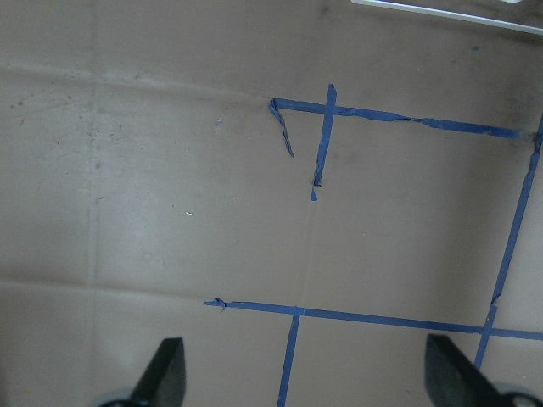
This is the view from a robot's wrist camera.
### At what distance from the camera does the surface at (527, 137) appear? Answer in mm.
~437 millimeters

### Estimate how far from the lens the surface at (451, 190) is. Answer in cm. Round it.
~45 centimeters

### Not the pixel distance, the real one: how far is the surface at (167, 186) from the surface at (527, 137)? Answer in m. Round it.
~0.40 meters

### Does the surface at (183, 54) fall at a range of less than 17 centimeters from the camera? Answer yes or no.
no

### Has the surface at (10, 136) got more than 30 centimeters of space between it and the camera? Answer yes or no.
yes

